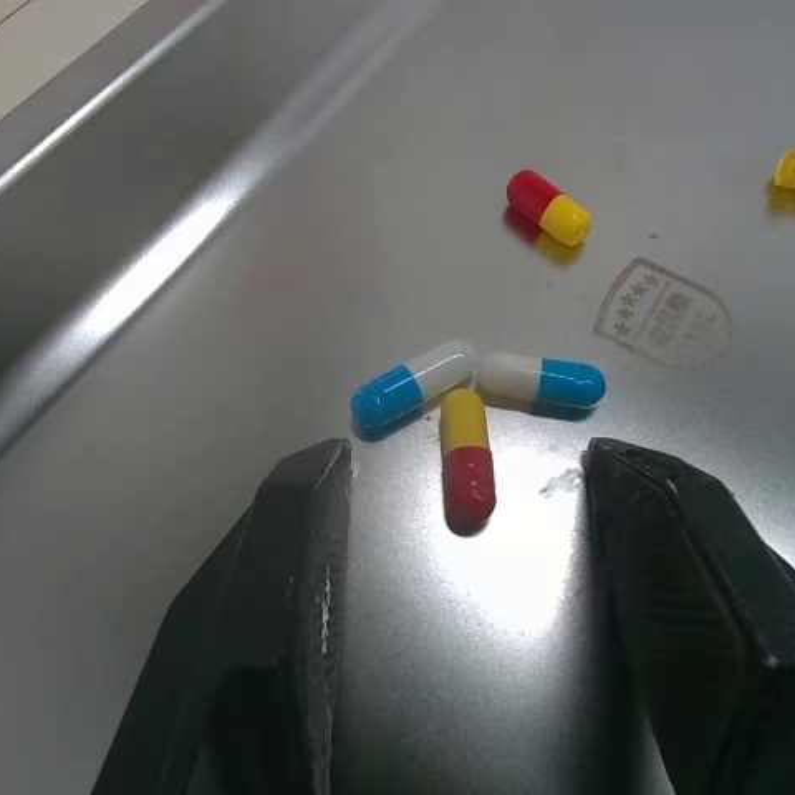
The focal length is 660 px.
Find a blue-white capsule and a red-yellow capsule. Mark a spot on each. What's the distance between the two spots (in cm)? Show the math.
Blue-white capsule: pixel (555, 381), depth ≈ 10.7 cm
Red-yellow capsule: pixel (464, 421), depth ≈ 10.3 cm
Difference across the image ≈ 1.6 cm
Depth difference = 10.7 - 10.3 = 0.4 cm
Straight-line distance = √(difference across the image² + depth difference²) = √(1.6² + 0.4²) = 1.6 cm
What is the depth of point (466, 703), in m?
0.089
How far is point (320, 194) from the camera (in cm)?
13.1
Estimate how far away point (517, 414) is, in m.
0.110
